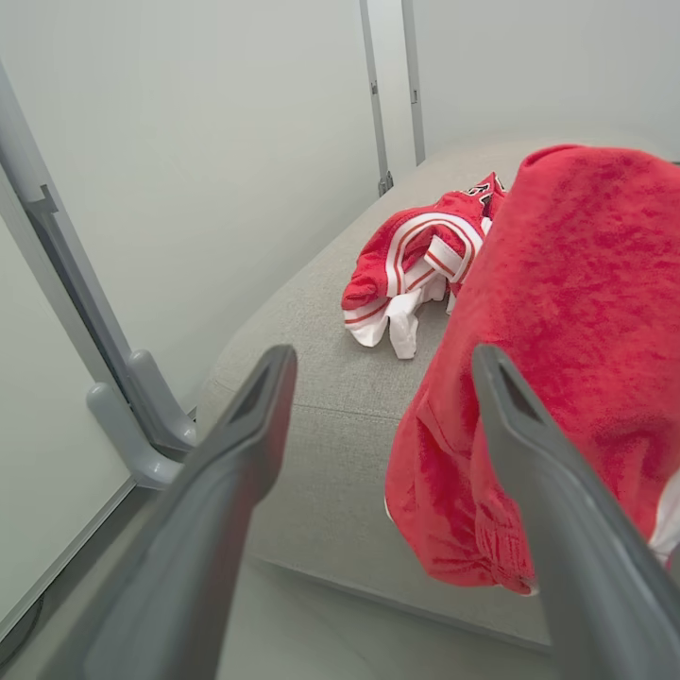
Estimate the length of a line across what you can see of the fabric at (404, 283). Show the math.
Real size ≈ 15.3 cm
Opposite edges: (375, 345), (447, 192)
Size in the image = √((447 - 375)² + (345 - 192)²) = 169 px
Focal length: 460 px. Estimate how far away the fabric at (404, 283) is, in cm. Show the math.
Distance from the camera = focal length × real size / size in the image = 460 × 15.3 / 169 = 41.6 cm
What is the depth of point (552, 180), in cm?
15.2
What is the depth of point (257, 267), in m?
0.949
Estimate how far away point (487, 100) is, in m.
1.281
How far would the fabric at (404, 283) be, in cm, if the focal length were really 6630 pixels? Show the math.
Distance from the camera = focal length × real size / size in the image = 6630 × 15.3 / 169 = 600.2 cm
